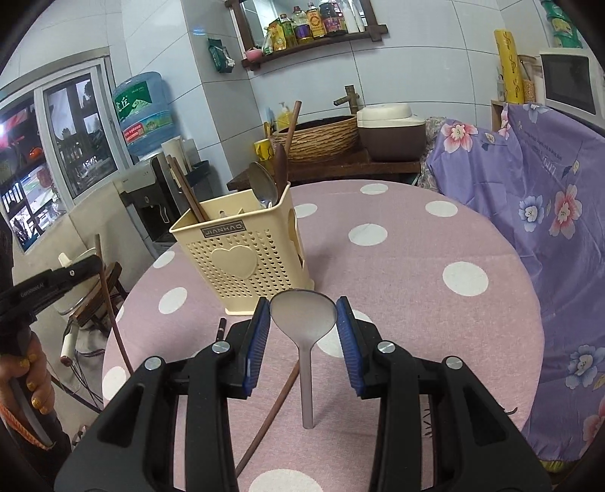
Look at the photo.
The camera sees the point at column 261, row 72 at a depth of 1.010 m.
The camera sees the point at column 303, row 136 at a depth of 0.775 m.
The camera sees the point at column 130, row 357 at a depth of 0.276 m.
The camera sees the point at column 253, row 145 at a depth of 1.133 m.
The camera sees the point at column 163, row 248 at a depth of 1.060 m.
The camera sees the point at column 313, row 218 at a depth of 0.503 m.
